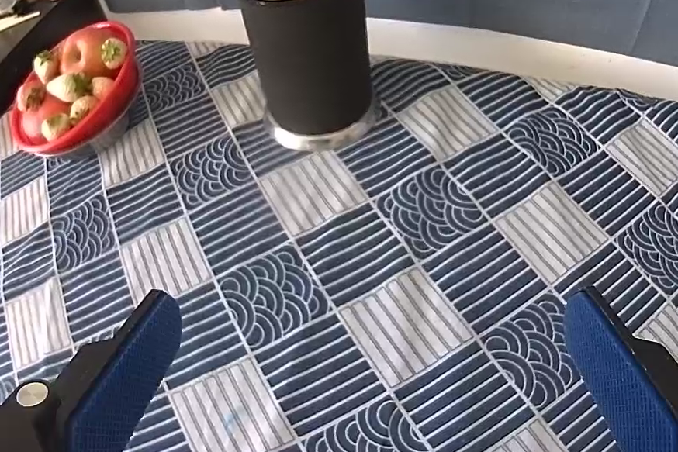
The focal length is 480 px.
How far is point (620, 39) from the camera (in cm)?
48.0
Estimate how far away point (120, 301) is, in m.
0.358
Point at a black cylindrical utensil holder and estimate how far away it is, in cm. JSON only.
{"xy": [309, 41], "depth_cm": 36.6}
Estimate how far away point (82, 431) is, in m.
0.062
